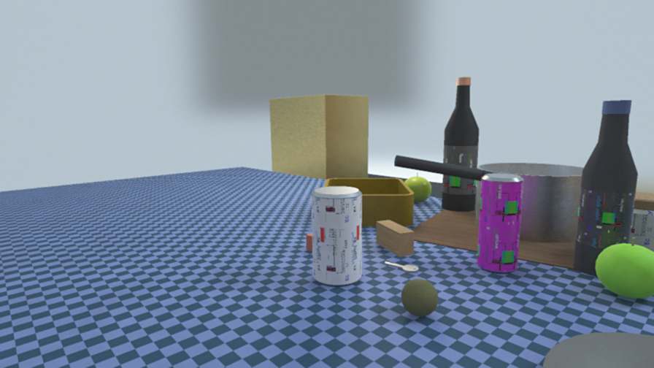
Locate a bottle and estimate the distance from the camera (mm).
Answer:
[460,152], 847 mm

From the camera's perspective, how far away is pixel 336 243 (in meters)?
0.477

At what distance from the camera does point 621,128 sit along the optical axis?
19.04 inches

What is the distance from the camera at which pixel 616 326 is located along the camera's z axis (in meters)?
0.391

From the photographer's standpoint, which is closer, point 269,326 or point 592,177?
point 269,326

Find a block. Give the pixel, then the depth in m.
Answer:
(395, 238), 0.603 m

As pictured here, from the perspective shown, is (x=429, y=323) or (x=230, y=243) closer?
(x=429, y=323)

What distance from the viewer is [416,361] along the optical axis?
0.339m

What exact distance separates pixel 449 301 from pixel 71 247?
627mm

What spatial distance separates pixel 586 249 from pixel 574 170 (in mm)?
293

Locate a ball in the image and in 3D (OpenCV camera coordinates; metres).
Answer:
(420, 297), at (0.098, 0.119, 0.398)

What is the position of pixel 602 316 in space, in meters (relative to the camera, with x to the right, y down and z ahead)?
(0.298, 0.143, 0.410)

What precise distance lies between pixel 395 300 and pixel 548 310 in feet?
0.553

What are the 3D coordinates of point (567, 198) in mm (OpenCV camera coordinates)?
(400, 25, 631)

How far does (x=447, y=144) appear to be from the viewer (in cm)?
86.6

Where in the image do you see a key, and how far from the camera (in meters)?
(405,268), 0.541 meters

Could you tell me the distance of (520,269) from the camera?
53.9cm

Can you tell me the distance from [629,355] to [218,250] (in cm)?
54.2

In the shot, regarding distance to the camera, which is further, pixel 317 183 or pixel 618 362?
pixel 317 183

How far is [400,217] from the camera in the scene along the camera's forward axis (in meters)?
0.759

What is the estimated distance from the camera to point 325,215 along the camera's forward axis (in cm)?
47.5
